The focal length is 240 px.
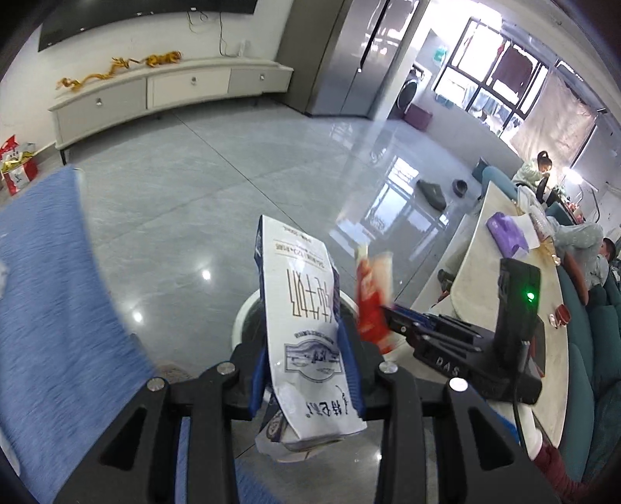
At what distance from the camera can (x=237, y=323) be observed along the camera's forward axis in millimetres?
361

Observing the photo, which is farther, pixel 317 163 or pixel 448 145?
pixel 448 145

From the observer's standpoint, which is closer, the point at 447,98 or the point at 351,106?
the point at 351,106

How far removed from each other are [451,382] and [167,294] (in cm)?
70.8

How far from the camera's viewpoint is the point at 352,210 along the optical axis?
1.067 meters

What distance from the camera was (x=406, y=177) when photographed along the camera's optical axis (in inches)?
59.34

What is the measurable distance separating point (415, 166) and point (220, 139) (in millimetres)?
1522

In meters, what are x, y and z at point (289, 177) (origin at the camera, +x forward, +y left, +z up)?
(1.092, 0.082, 0.405)

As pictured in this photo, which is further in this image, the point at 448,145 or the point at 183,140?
the point at 448,145

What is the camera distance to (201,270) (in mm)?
681

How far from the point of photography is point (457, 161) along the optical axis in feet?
8.284

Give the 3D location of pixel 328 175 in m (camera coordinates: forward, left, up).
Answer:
(1.197, -0.113, 0.456)

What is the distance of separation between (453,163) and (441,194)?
5.036 feet

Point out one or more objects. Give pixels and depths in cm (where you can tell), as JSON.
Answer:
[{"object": "blue cloth", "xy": [58, 310]}, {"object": "white-and-blue milk carton", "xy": [301, 310], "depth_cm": 11.4}, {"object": "white bin", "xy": [245, 314], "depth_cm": 37.5}]

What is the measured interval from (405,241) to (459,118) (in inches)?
119.73

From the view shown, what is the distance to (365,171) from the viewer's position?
134.8 centimetres

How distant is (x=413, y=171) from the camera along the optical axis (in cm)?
164.3

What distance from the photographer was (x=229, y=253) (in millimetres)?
747
